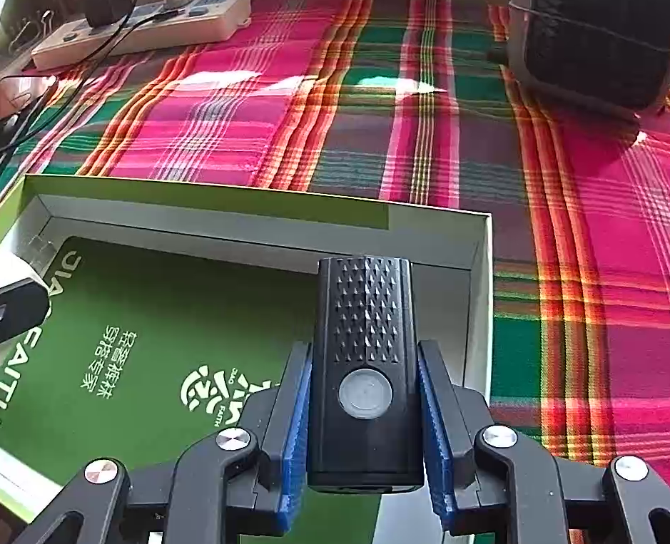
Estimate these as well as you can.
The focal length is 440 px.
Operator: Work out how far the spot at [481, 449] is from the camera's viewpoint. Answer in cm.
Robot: about 7 cm
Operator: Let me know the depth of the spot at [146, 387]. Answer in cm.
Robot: about 16 cm
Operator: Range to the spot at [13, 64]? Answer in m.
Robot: about 0.42 m
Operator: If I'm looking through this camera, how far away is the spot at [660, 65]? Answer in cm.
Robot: about 19 cm
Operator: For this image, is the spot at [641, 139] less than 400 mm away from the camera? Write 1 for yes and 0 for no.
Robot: 1
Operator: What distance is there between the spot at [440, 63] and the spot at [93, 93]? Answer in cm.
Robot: about 29 cm
